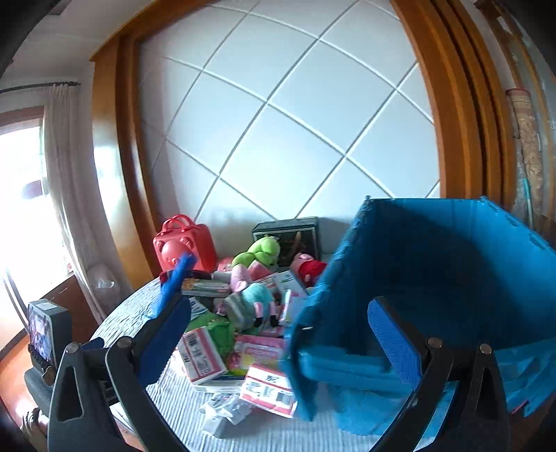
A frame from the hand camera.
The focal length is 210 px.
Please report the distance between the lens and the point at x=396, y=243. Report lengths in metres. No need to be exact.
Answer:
0.59 m from the camera.
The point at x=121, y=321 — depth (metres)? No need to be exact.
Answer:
The point at x=121, y=321 sits about 0.66 m away.
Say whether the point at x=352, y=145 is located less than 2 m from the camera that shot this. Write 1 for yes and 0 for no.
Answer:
1
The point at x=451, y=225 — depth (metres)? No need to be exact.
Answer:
Depth: 0.48 m.
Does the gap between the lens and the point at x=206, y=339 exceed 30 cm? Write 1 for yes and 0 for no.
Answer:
1
